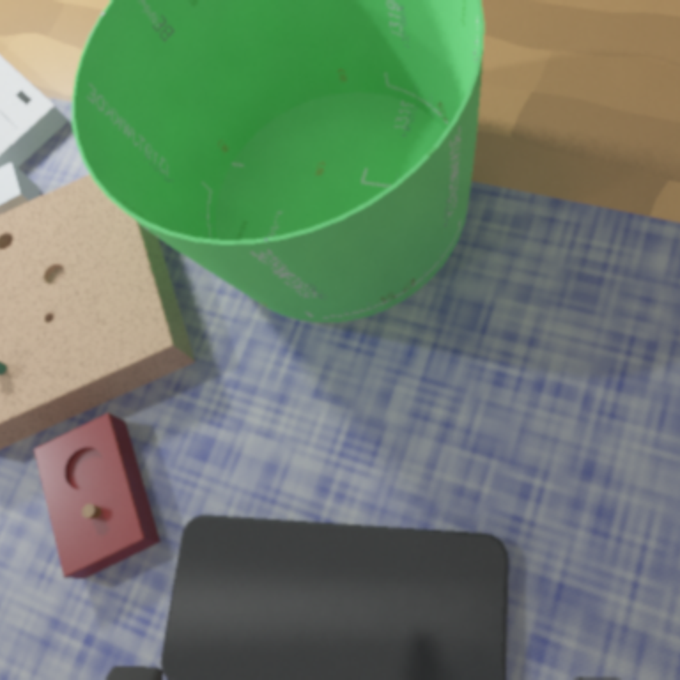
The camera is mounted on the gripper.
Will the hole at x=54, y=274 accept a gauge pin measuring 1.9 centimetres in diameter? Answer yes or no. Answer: no
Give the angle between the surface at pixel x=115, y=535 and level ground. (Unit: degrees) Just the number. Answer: 0
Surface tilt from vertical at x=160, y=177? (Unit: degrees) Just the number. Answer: 8
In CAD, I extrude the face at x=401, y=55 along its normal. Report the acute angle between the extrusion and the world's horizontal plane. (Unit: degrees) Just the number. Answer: 8
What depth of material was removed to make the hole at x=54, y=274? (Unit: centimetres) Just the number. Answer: 0.4
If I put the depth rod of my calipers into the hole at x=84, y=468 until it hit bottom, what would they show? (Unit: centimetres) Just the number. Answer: 0.4
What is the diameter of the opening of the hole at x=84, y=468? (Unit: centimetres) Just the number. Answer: 2.1
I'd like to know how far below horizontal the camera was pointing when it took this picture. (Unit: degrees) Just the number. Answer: 65
